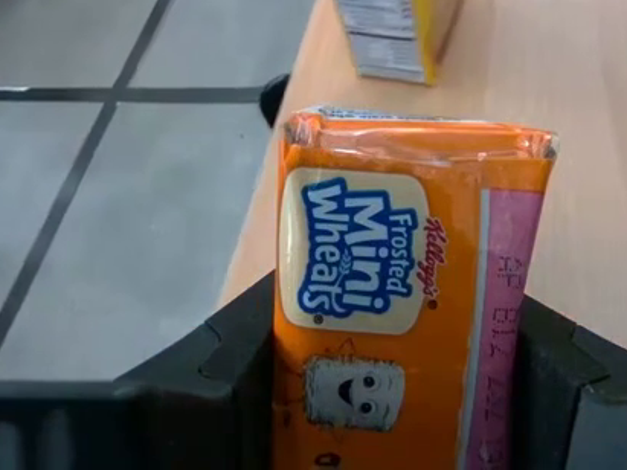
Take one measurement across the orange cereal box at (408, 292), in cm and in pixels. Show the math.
Real span: about 3.6 cm
Endpoints: (276, 288), (522, 297)
Span in pixels = sqrt((522 - 276)^2 + (297 - 288)^2) = 246 px
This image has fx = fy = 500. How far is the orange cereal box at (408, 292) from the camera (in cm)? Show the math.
Depth = focal length * real span / span in pixels = 500 * 3.6 / 246 = 7.3 cm
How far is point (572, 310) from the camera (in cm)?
18.2
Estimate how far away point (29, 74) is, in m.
2.100
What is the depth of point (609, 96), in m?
0.220
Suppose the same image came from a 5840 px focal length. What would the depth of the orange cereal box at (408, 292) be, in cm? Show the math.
Depth = focal length * real span / span in pixels = 5840 * 3.6 / 246 = 85.5 cm
